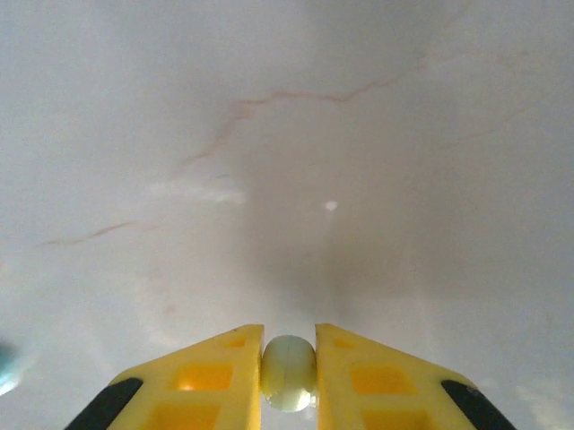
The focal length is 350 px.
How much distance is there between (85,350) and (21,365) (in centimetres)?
4.4

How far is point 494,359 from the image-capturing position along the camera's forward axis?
10.5 centimetres

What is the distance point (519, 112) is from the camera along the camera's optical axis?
67 millimetres

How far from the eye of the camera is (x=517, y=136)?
0.069 metres

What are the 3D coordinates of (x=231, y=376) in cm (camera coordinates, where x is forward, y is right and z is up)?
(6.5, -1.0, -3.0)

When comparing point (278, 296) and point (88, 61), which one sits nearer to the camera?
point (88, 61)

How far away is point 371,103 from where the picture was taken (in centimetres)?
7.1

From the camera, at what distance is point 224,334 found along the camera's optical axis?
82 millimetres

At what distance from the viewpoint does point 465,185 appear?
0.252 ft

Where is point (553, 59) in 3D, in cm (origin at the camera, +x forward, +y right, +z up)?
(6.1, 4.7, 2.7)

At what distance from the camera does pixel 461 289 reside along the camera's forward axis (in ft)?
0.305

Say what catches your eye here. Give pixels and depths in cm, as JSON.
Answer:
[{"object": "small mint green earbud", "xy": [287, 377], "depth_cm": 8.2}]

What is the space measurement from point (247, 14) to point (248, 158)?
0.029 metres

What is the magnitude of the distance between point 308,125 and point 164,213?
0.154 feet

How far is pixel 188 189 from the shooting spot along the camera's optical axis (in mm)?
90

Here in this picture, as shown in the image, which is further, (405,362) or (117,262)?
(117,262)

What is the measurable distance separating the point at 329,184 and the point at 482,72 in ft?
0.121
